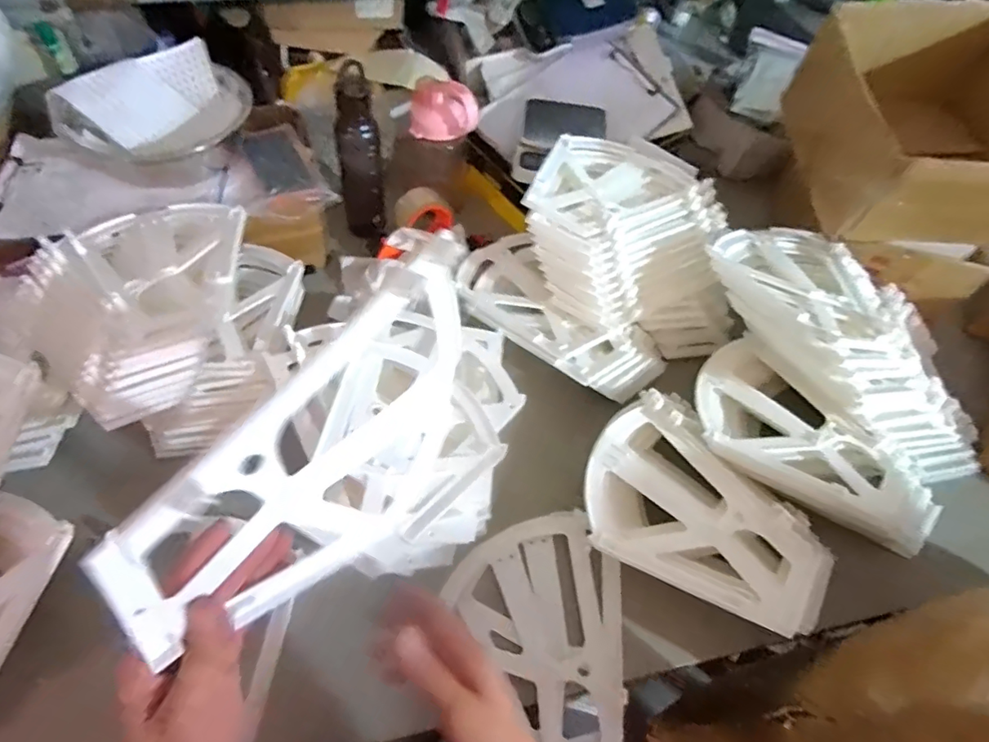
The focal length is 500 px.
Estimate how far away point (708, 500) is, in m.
0.54
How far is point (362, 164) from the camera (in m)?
0.74
